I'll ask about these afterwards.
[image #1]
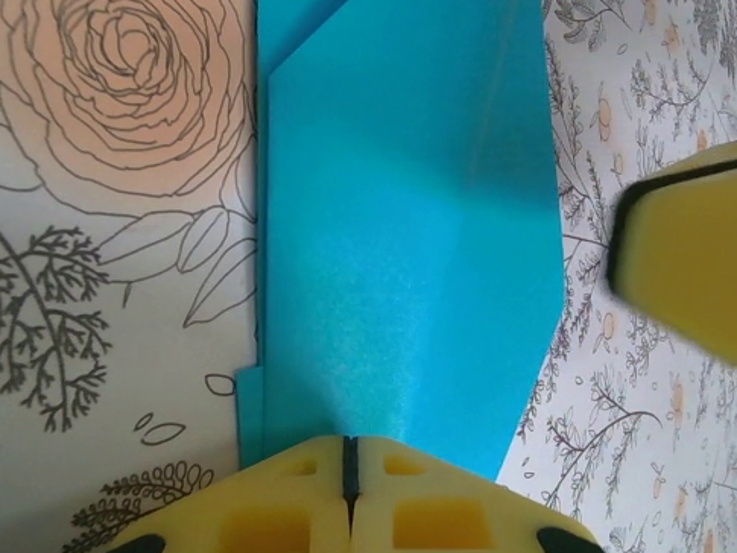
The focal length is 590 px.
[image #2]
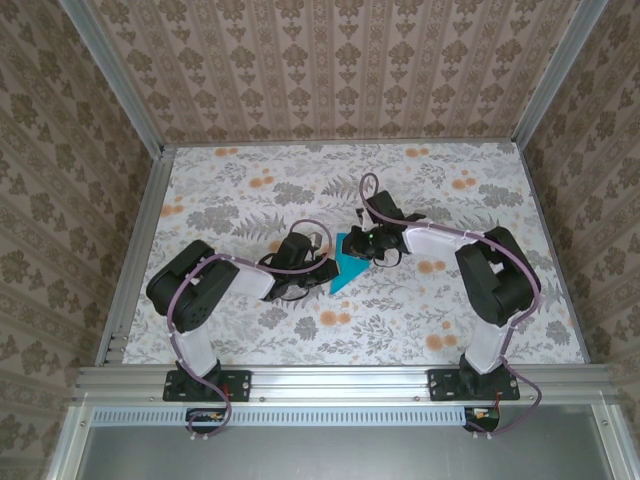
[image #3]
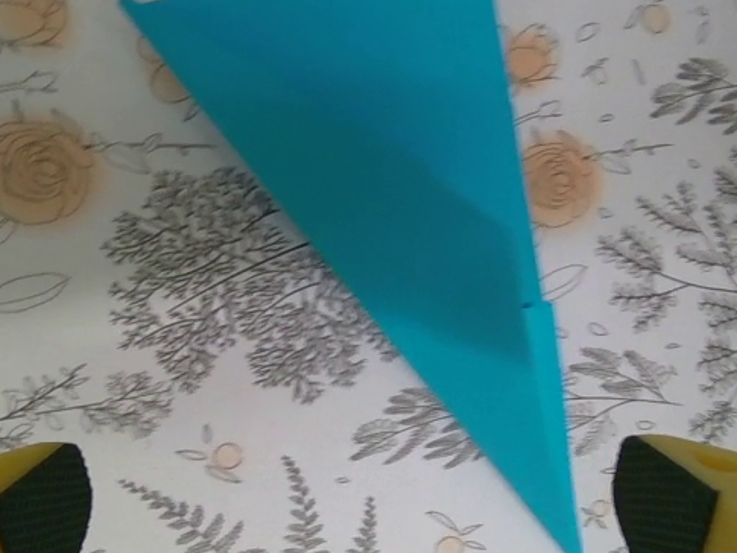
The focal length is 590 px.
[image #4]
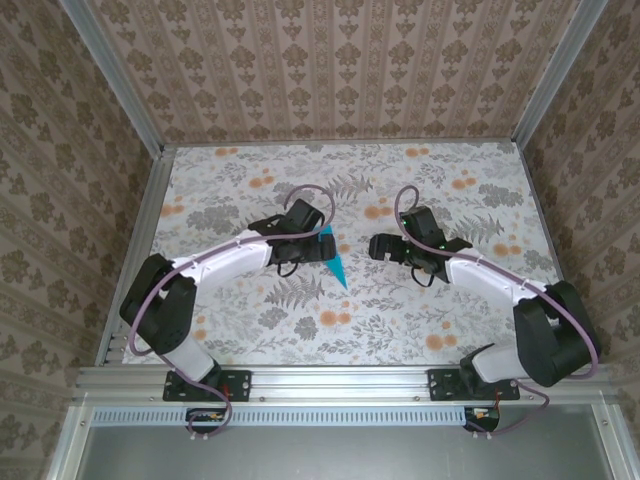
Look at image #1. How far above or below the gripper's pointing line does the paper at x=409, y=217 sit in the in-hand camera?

Up by 3.2 cm.

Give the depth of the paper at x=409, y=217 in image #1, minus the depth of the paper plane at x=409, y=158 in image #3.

-6.8 cm.

